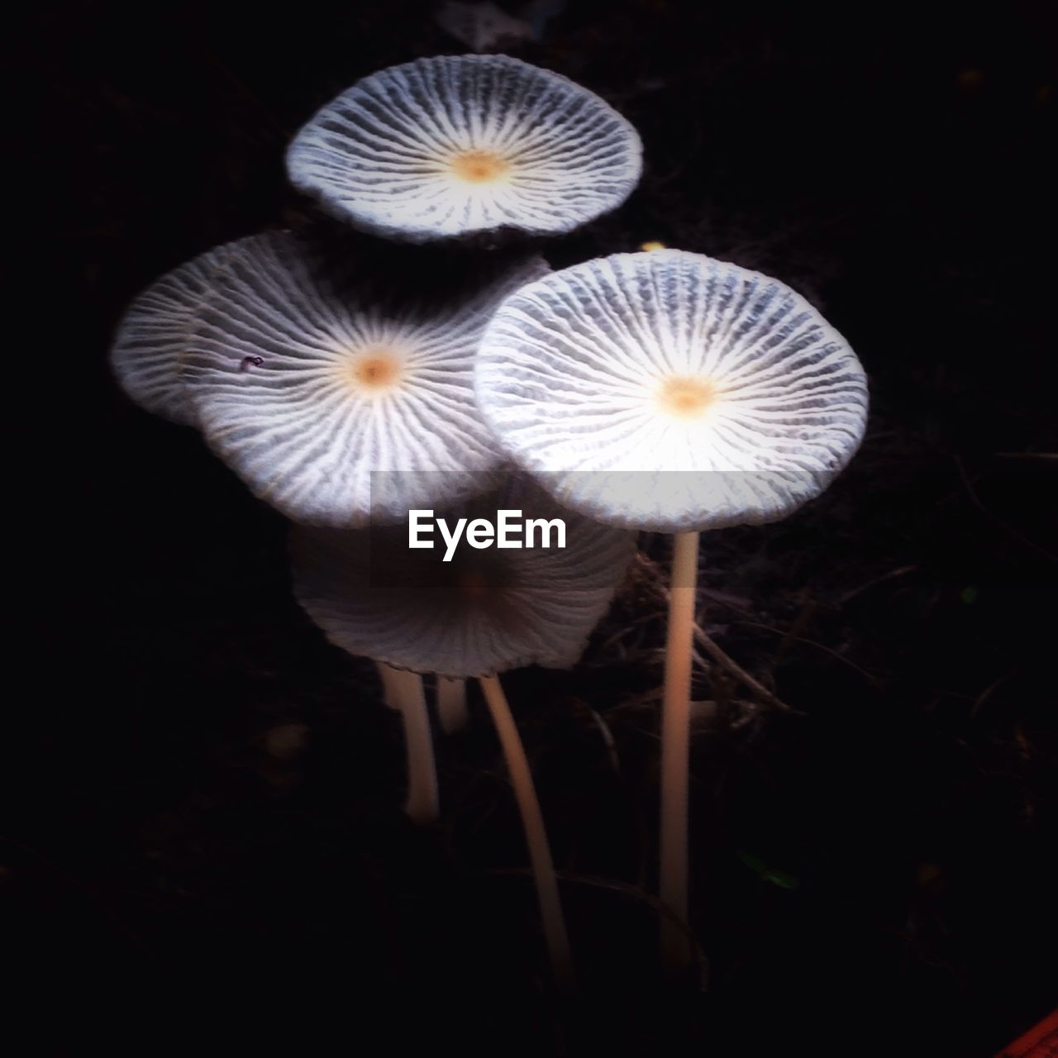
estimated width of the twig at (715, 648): 0.001 metres
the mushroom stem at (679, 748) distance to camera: 0.097 metres
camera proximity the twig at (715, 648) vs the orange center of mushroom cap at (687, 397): the orange center of mushroom cap
